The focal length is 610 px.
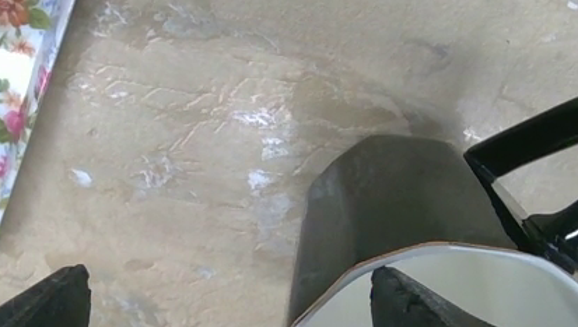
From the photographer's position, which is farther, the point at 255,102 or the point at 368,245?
the point at 255,102

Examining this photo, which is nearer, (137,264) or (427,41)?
(427,41)

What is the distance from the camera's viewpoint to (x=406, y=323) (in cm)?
12.1

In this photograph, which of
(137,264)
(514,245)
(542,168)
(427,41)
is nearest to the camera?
(514,245)

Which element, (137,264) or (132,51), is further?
(137,264)

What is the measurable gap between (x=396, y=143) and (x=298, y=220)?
5.8cm

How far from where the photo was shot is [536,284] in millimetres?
169

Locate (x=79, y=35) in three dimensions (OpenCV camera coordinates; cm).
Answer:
(-8.1, -4.9, 23.2)

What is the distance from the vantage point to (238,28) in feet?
0.755

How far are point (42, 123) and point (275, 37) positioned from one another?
103mm

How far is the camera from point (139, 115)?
0.804 feet

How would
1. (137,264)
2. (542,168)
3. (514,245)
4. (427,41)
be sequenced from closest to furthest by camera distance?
(514,245) → (427,41) → (542,168) → (137,264)

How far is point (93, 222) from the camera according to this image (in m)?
0.266

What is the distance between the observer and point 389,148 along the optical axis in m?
0.219

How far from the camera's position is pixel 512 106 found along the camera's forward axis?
241mm

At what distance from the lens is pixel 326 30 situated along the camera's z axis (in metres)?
0.230

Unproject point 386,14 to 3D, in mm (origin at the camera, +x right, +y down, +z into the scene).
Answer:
(35, -53, 227)

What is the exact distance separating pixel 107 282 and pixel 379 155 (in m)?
0.147

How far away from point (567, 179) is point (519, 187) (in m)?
0.018

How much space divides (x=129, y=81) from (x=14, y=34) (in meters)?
0.047

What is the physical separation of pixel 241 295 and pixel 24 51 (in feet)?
0.465

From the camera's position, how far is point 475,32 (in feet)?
0.752

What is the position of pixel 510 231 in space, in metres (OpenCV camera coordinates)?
(0.055, 0.017, 0.156)
